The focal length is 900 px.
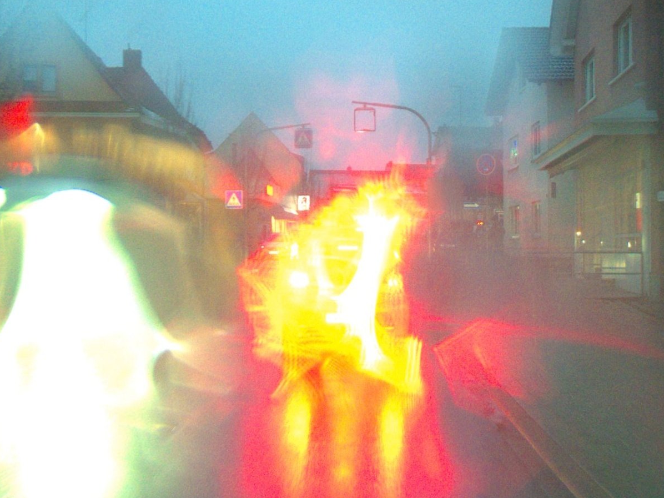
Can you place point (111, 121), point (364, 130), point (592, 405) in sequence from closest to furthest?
point (592, 405)
point (364, 130)
point (111, 121)

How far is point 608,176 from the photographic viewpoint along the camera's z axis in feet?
71.3

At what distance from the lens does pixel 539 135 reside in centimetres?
3319

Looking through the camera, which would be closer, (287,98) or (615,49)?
(615,49)

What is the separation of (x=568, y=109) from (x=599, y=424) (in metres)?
25.7

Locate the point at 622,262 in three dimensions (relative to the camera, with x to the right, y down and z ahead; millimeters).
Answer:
(6919, 298, 21553)

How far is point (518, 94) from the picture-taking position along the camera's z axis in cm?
3637

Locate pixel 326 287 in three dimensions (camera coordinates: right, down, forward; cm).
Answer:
(-7, 46, 1118)

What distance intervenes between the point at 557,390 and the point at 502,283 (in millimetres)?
18833

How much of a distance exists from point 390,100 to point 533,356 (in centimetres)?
2240

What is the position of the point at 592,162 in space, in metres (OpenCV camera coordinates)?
(6.96, -2.22, 24.10)

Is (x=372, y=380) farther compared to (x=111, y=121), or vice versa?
(x=111, y=121)

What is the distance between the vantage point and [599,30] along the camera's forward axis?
78.0ft

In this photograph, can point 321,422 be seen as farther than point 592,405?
Yes

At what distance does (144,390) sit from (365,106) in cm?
2521

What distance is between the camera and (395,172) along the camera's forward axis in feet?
107

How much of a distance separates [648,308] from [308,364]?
8286 millimetres

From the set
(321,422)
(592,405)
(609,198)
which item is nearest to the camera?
(592,405)

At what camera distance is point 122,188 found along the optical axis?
45380 millimetres

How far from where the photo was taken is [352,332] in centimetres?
1108

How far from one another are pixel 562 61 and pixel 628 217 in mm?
11959

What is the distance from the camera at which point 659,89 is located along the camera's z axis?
59.9 ft

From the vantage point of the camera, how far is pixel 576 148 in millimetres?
21967
